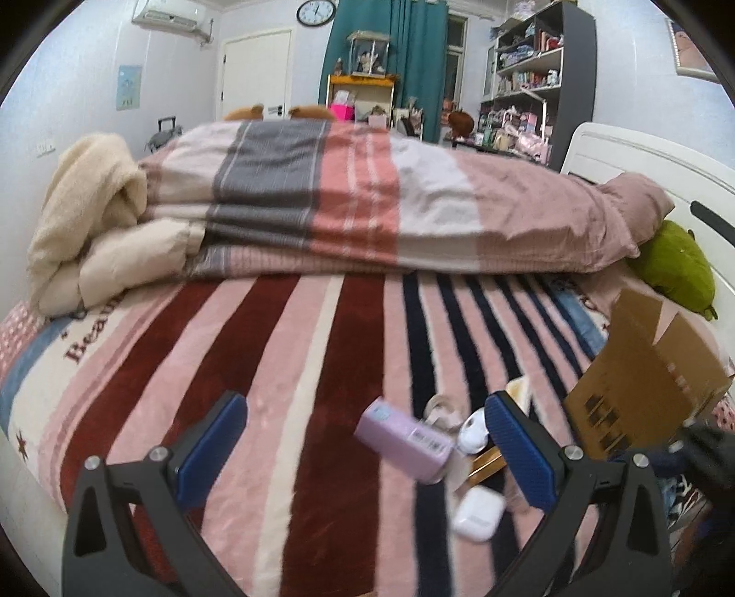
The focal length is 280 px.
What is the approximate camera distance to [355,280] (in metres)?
0.509

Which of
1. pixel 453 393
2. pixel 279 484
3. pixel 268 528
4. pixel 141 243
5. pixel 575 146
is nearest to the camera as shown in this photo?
pixel 268 528

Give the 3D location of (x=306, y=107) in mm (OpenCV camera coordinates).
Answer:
(-154, -523, 578)

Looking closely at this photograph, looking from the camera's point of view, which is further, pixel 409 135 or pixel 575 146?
pixel 409 135

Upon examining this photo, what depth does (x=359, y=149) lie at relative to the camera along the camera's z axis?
21.80 inches

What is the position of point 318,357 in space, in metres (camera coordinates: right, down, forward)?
(-0.059, 0.059, 0.343)

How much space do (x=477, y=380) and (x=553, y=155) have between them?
1544mm

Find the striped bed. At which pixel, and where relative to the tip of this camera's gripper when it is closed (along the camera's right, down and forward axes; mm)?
(322, 345), offset (-57, 11, 233)

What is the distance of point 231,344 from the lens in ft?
1.109

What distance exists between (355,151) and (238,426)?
60.0cm

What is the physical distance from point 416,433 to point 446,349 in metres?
0.176

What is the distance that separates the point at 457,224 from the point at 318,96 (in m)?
2.813

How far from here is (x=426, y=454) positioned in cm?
21.6

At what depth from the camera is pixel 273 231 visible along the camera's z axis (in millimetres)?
470

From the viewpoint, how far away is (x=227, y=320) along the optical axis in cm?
37.4

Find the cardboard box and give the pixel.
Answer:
[642,381]

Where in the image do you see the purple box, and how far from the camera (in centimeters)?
(406, 441), 22.4 centimeters

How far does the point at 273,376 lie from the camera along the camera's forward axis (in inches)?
12.18

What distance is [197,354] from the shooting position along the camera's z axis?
1.032 feet

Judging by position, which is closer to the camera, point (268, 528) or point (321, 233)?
point (268, 528)
